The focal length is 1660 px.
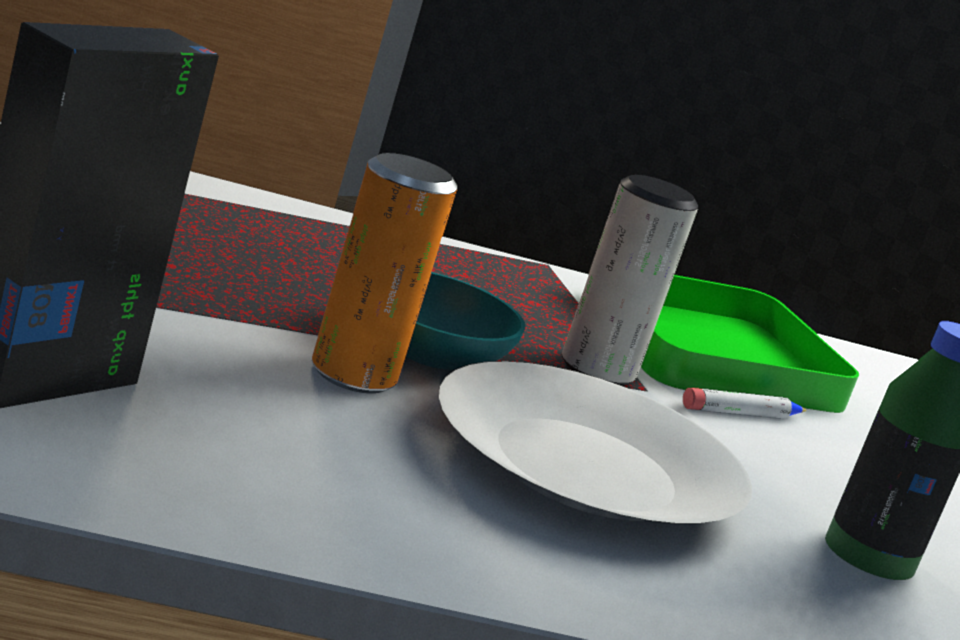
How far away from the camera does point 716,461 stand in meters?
0.992

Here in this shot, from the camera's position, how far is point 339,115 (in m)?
2.536

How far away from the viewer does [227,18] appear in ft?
8.093

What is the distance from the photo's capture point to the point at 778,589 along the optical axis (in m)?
0.896

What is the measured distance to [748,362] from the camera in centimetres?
114.8

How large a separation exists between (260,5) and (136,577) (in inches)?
71.63

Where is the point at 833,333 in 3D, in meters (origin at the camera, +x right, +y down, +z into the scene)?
(0.735, 0.028, 3.444)

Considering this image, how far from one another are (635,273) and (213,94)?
5.097 feet

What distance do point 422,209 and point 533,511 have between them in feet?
0.591

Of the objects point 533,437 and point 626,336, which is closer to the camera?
point 533,437

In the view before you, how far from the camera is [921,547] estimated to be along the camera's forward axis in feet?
3.119

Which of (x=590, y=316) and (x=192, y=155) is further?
(x=590, y=316)

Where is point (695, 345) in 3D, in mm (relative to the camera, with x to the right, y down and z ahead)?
(160, 19, 1228)

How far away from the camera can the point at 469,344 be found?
1006 millimetres

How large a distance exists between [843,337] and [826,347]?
2243 mm

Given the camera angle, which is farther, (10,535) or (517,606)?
(517,606)

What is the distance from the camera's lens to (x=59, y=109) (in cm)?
76.7
